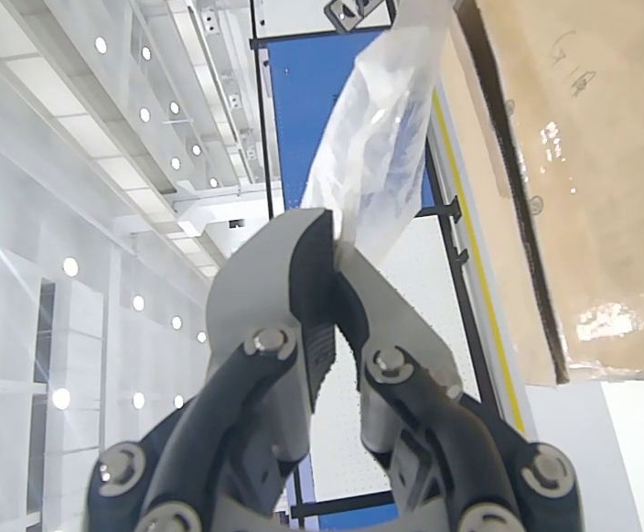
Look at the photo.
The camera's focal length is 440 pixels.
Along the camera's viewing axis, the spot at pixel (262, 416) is 86 mm out.
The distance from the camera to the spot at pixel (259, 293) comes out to 109 mm.
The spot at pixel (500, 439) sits 78 mm from the camera.
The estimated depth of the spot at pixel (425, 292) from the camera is 2462 mm.
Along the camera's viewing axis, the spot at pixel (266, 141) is 2774 mm out.
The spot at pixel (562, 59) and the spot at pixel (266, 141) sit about 2711 mm from each other.
